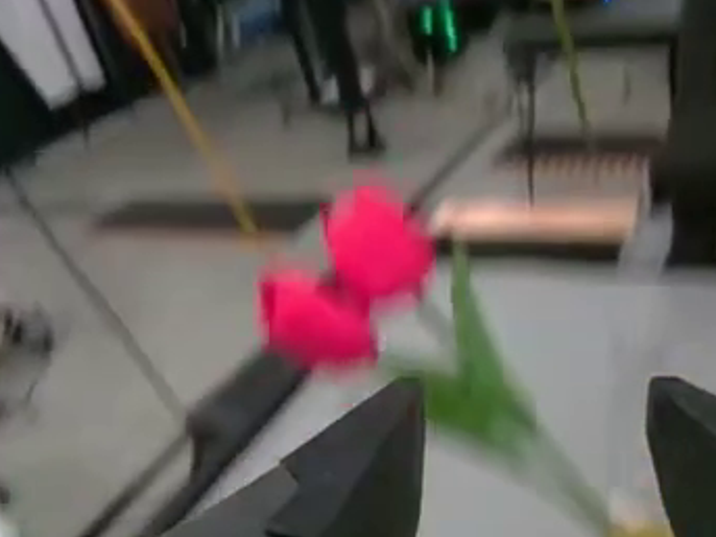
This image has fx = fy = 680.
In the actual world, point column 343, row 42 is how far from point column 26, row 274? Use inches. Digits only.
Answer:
82.2
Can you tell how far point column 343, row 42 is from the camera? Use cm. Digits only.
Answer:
394.4
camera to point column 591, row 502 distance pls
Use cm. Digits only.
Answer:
48.0
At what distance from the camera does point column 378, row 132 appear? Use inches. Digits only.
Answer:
169.7
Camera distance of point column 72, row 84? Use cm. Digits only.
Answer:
567.6
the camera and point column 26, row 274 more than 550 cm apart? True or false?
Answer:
false
